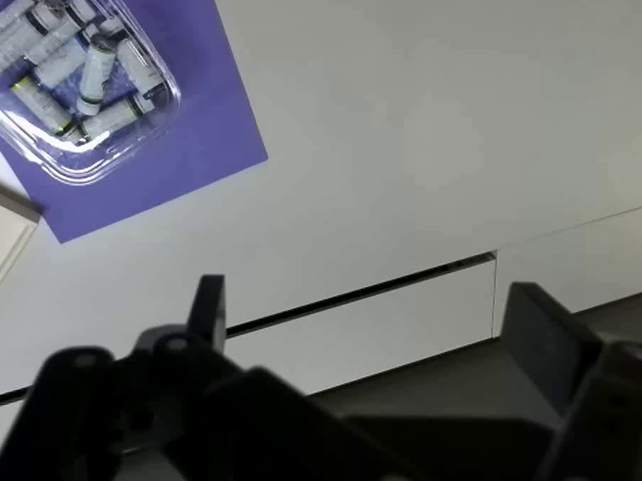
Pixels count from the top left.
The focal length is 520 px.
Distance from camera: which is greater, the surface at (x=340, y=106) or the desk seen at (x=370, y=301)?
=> That would be the desk seen at (x=370, y=301).
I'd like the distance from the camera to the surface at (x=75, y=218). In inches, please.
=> Approximately 22.5 inches.
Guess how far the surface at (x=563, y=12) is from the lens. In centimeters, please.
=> I'd say 65.4 centimeters.
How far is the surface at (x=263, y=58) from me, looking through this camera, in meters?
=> Looks like 0.557 meters.
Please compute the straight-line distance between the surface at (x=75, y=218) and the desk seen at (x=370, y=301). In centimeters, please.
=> Straight line: 42.4 centimeters.
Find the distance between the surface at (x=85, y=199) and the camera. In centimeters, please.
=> I'd say 56.3 centimeters.
